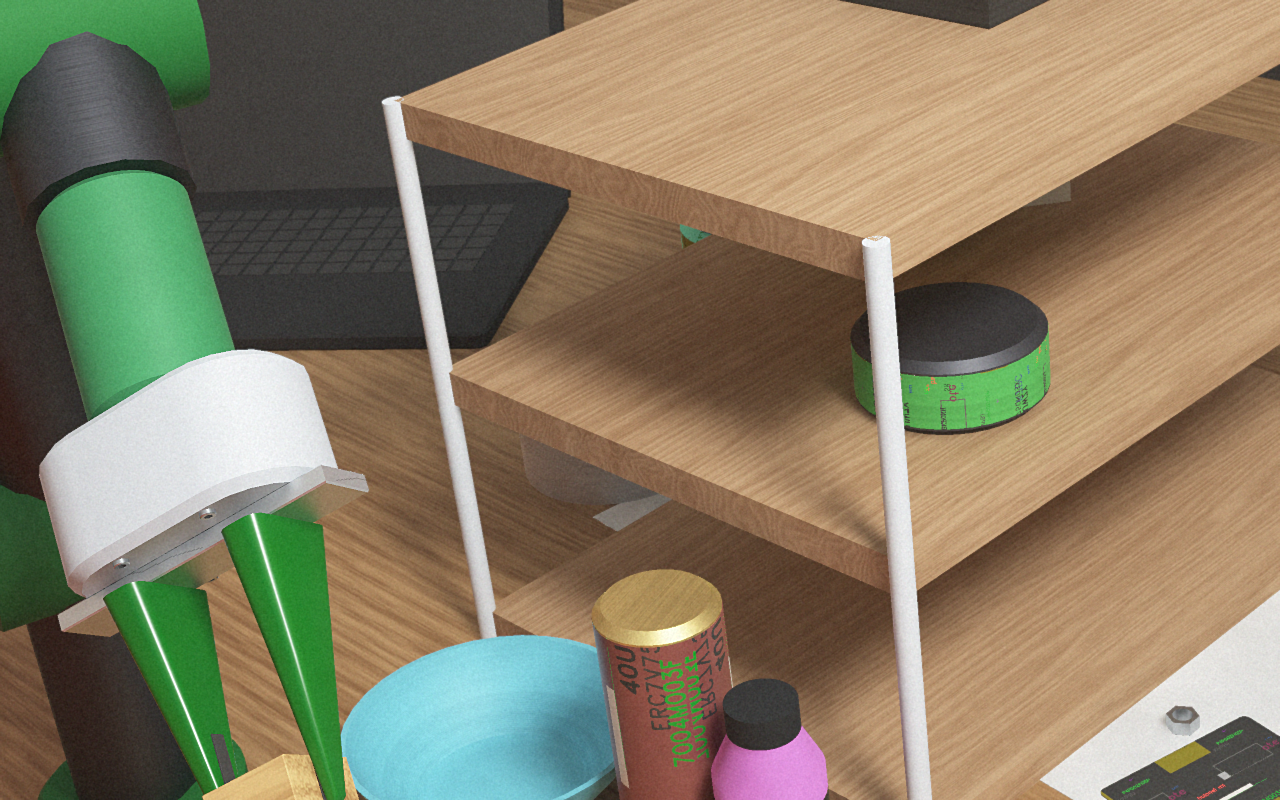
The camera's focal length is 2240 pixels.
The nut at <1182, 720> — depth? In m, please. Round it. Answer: 1.00m.
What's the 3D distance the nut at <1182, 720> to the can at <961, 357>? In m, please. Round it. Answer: 0.21m.
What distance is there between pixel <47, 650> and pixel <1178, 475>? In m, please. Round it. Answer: 0.57m.
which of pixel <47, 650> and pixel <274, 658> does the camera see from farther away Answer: Pixel <47, 650>.
